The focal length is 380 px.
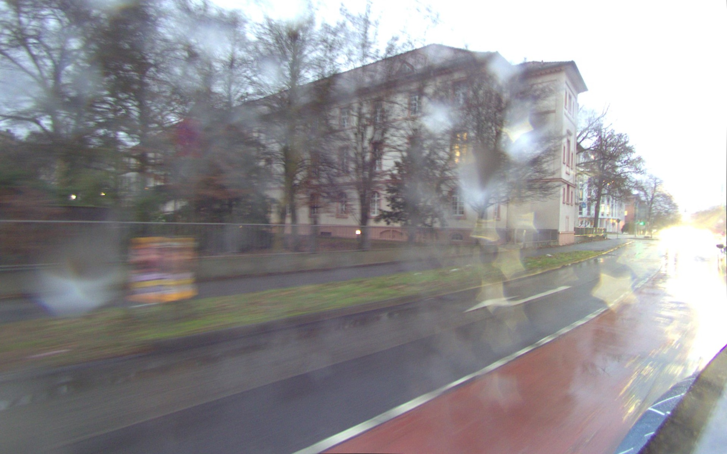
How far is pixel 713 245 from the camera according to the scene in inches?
440

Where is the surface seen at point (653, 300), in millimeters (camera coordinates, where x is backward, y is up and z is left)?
(-7843, -1562, -6146)

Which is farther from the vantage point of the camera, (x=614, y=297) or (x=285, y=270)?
(x=285, y=270)

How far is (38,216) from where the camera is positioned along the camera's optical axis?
858 cm

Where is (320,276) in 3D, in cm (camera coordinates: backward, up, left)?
(-977, -135, 99)

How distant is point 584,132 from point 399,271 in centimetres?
3226

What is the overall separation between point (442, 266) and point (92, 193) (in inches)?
451

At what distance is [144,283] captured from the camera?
5.17m

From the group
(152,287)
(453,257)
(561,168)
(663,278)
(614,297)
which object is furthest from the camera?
(561,168)

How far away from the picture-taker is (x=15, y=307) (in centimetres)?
598

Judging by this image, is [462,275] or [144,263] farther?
[462,275]

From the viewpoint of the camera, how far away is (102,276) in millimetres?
7555

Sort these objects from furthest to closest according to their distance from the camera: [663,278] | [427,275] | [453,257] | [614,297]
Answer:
[453,257] → [663,278] → [427,275] → [614,297]

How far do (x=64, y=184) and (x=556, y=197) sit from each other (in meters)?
29.1

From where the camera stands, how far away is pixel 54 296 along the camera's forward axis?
6.77 metres

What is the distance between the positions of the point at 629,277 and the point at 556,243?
15.8 m

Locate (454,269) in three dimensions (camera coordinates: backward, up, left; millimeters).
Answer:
(-11861, -1425, -3019)

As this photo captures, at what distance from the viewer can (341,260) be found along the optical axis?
11.9 metres

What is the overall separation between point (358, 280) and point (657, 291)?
719cm

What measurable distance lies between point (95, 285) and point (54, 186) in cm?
986

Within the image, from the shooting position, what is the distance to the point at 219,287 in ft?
26.6

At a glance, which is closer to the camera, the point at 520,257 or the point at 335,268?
the point at 335,268

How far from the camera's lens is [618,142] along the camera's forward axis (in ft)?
98.2
